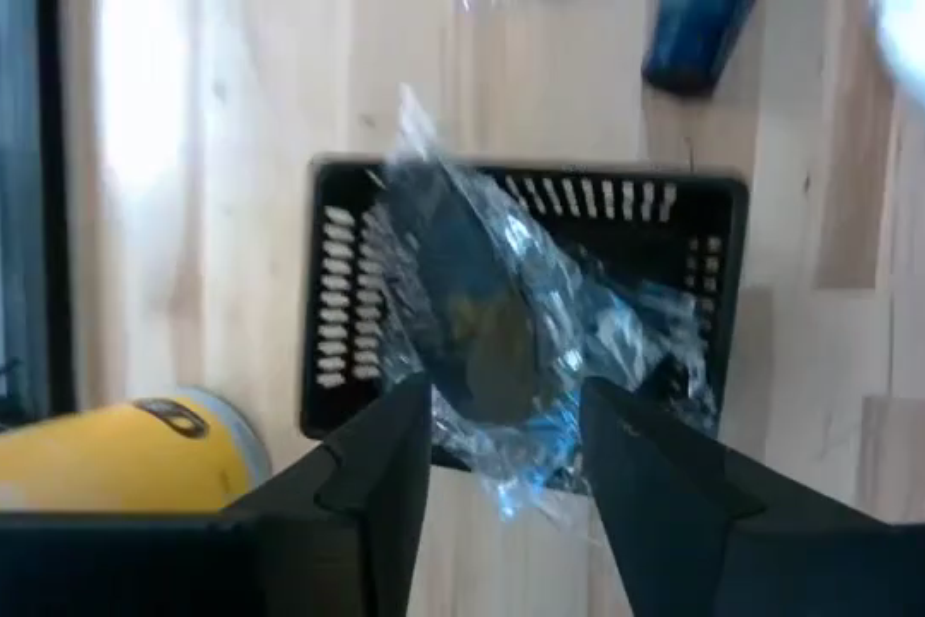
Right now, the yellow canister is 203 millimetres from the gripper tips.
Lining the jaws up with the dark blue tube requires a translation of 74 millimetres right and 79 millimetres up.
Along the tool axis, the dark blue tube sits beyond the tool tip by 119 millimetres.
